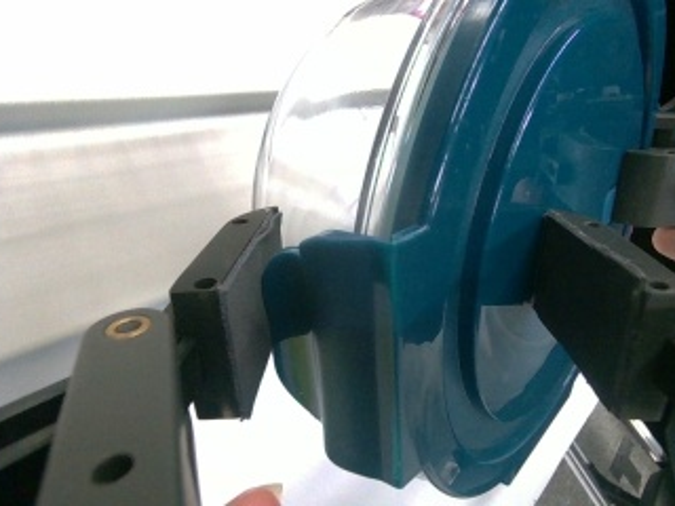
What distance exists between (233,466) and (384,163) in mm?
272

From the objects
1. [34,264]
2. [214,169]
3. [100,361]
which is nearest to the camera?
[100,361]

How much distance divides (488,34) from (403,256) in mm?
42

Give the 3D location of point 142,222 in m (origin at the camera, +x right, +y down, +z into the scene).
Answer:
(-0.133, -0.021, 0.329)

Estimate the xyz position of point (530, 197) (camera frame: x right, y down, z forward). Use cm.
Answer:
(4.2, -1.2, 9.5)

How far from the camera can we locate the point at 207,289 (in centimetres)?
7.6

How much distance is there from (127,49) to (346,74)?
35.3cm

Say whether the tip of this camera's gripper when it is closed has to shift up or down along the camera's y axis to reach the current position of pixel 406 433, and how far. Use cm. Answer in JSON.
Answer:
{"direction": "down", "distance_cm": 3.2}

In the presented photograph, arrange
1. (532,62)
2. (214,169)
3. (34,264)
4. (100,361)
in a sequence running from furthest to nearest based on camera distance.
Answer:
(214,169), (34,264), (532,62), (100,361)

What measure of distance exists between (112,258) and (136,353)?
0.870 ft

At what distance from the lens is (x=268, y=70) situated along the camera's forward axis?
1.542ft

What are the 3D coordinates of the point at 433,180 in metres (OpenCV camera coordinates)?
(0.017, -0.013, 0.078)

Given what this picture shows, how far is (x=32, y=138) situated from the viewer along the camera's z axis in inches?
12.65

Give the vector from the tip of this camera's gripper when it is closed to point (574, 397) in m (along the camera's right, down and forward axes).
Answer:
(0.244, 0.160, 0.376)

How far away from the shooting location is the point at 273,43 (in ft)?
1.615

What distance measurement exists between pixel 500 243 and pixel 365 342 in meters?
0.034

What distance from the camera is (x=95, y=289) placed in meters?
0.295

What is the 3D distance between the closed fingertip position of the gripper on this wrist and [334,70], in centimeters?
5.4

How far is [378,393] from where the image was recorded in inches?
3.26

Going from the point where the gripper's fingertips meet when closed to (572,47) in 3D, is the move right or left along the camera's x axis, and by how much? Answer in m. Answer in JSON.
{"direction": "right", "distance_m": 0.031}

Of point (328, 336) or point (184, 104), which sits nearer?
point (328, 336)

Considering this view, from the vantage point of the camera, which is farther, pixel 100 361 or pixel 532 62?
pixel 532 62

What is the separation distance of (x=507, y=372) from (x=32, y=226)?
0.958 feet

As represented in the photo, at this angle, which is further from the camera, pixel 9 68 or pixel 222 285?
pixel 9 68

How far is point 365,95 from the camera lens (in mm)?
101

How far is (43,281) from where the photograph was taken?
28.3 cm

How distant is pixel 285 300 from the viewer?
0.300 feet
